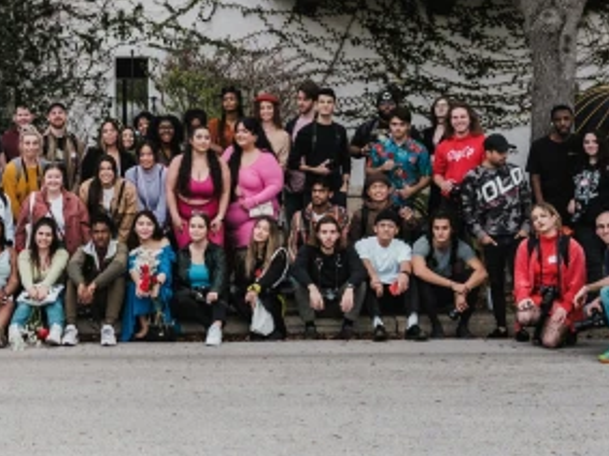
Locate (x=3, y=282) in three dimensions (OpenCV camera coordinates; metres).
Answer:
(-2.54, 0.47, 12.02)

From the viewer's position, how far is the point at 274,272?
12.3 meters

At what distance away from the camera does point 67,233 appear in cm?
1227

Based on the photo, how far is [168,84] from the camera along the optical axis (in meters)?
17.1

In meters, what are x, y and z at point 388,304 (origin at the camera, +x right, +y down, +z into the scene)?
(0.70, 0.65, 12.58)

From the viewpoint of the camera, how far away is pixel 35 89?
17.2 meters

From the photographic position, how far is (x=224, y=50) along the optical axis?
1763 centimetres

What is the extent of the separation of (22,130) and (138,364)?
3.19m

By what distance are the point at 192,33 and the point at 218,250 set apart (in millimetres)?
5956

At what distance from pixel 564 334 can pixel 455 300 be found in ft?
3.46

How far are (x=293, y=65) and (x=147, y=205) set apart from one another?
18.2 ft

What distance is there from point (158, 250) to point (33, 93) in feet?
19.3

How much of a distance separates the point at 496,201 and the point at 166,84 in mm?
5852

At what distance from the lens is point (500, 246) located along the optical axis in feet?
41.1

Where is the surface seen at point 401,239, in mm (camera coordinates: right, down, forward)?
(813, 95, 12602)

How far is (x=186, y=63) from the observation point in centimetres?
1753

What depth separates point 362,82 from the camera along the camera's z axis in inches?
708

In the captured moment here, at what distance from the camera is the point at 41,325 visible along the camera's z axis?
1196 cm
